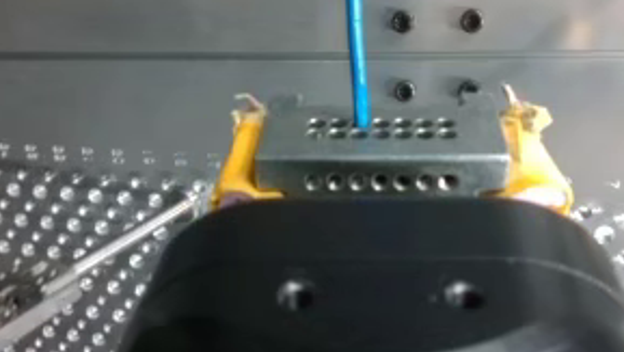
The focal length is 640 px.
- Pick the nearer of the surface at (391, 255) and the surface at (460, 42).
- The surface at (391, 255), by the look of it.
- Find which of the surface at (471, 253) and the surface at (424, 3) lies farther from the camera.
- Probably the surface at (424, 3).
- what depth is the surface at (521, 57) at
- Its depth is about 27.9 centimeters.
